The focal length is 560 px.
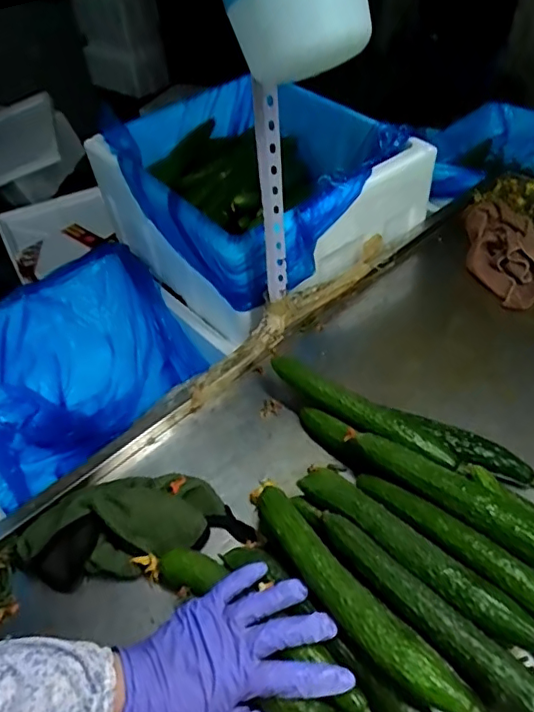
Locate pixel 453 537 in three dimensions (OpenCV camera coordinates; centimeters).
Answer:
(16.7, 16.2, 49.7)

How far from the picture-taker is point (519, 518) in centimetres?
47.9

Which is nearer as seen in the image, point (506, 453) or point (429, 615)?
point (429, 615)

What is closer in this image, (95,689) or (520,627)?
(95,689)

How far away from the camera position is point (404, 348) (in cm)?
77.4

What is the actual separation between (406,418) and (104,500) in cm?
32.9

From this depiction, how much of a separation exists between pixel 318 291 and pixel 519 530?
17.11 inches

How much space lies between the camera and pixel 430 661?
0.43 metres

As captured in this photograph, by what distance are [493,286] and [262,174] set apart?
40.1 cm

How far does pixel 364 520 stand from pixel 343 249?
1.457ft

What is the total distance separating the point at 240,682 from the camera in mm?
431

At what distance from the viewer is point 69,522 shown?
0.55 meters

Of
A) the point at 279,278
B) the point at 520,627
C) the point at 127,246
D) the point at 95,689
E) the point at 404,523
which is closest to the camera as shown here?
the point at 95,689

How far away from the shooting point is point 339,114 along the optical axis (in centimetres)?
87.2

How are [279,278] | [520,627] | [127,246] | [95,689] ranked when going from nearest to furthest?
[95,689]
[520,627]
[279,278]
[127,246]

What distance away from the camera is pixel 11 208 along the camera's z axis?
263.3 centimetres

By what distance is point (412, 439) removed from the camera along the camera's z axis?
57.2 cm

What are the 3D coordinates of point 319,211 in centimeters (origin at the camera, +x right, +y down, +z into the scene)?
(7.1, -19.4, 74.7)

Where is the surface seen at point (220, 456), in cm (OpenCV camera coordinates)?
(-5.4, 11.7, 64.6)

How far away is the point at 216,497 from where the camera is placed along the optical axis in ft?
1.93

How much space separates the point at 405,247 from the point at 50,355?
0.69m

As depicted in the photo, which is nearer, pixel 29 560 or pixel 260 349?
pixel 29 560

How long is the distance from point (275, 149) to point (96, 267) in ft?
1.83
